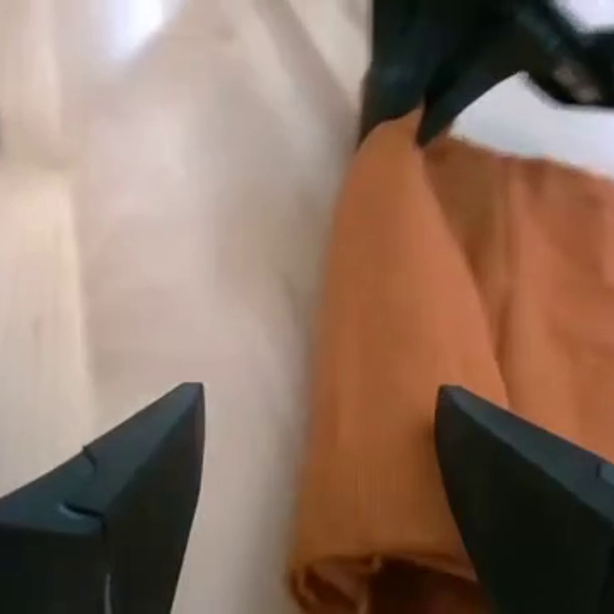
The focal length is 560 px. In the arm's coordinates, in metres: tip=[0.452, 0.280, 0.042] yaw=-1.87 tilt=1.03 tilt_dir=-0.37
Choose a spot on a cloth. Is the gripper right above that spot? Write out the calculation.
Cloth: pixel (522, 287)
Where the gripper would land: (289, 496)
Error right in the image ≈ 0.089 m
Error up in the image ≈ 0.083 m
Image right, in the arm's axes = (cos(yaw), sin(yaw)) = (cos(-1.87), sin(-1.87)) = (-0.295, -0.956)
Image up, in the arm's axes = (-sin(yaw), cos(yaw)) = (0.956, -0.295)
Move = error right × image right + error up × image up = 0.089 × (-0.295, -0.956) + 0.083 × (0.956, -0.295) = (0.053, -0.110) m
Target = tip + move = (0.452, 0.280) + (0.053, -0.110) = (0.505, 0.170) m
Distance to move = √(0.053² + (-0.110)²) = 0.122 m
Lined up (within 0.02 m)? 0.122 ≥ 0.02, so no
